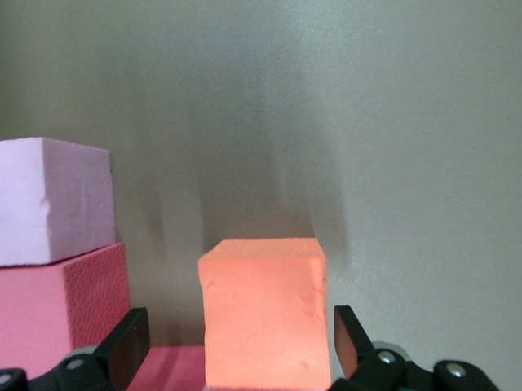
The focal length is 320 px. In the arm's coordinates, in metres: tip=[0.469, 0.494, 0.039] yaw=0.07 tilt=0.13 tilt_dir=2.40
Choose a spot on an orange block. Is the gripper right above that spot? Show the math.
Orange block: at (266, 313)
Spot straight below the gripper: (242, 311)
Offset right in the image ≈ 0.015 m
Offset up in the image ≈ 0.007 m
Image right, in the arm's axes = (cos(yaw), sin(yaw)) = (cos(0.07), sin(0.07)) = (0.998, 0.070)
Image up, in the arm's axes = (-sin(yaw), cos(yaw)) = (-0.070, 0.998)
Move = offset right × image right + offset up × image up = 0.015 × (0.998, 0.070) + 0.007 × (-0.070, 0.998) = (0.014, 0.008) m
Goal = tip + move = (0.469, 0.494) + (0.014, 0.008) = (0.483, 0.502) m
Distance to move = √(0.014² + 0.008²) = 0.016 m
Lined up (within 0.02 m)? 0.016 < 0.02, so yes
